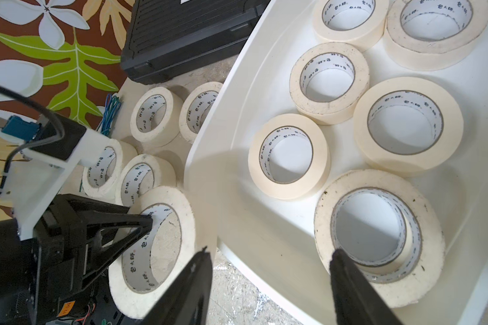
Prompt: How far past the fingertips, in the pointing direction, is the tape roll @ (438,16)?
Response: Close to 12.2 inches.

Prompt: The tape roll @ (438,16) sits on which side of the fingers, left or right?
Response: right

